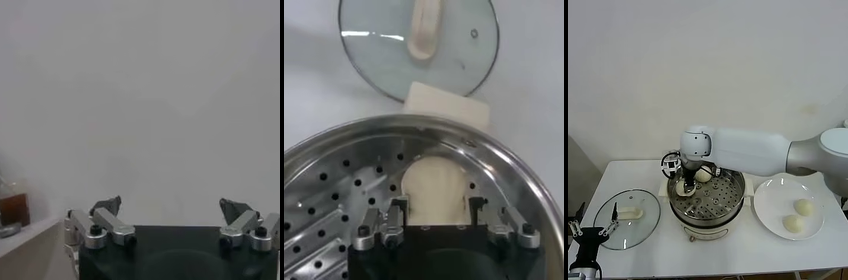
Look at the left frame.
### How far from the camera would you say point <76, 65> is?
71.5 cm

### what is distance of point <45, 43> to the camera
73.2 cm

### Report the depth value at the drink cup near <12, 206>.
68.0 cm

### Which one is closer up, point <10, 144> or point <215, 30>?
point <215, 30>

